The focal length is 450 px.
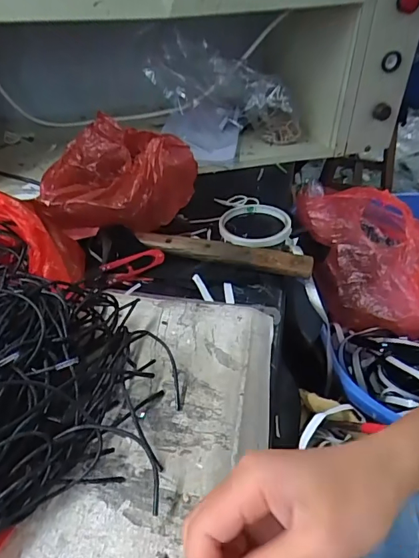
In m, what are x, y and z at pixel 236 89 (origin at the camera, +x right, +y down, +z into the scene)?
(0.039, -0.281, 0.672)

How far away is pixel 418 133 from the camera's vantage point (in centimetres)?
236.6

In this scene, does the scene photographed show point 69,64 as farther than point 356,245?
Yes

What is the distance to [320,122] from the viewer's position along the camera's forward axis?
2.422 ft

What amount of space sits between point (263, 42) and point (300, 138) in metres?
0.152

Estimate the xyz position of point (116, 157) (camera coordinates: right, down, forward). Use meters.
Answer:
(-0.122, -0.160, 0.595)

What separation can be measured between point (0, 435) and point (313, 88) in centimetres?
62.5

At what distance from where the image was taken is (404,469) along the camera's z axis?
0.756 ft

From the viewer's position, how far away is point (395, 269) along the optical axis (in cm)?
61.8

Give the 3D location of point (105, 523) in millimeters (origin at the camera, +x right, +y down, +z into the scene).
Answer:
(-60, 142, 263)

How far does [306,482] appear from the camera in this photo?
20.9 centimetres

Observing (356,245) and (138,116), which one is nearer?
(356,245)

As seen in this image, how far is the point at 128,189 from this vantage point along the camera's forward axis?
484 mm

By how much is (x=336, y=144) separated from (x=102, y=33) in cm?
37.1

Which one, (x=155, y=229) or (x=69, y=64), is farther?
(x=69, y=64)

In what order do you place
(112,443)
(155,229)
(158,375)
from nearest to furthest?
(112,443) < (158,375) < (155,229)

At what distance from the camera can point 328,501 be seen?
20.5 cm

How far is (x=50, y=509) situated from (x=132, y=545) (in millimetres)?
54

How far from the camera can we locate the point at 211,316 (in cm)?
39.8

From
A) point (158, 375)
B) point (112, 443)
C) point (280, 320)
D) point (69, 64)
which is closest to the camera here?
point (112, 443)

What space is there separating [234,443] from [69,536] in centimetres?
11.3

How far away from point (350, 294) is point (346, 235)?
94 millimetres

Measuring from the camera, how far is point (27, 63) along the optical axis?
0.697 metres
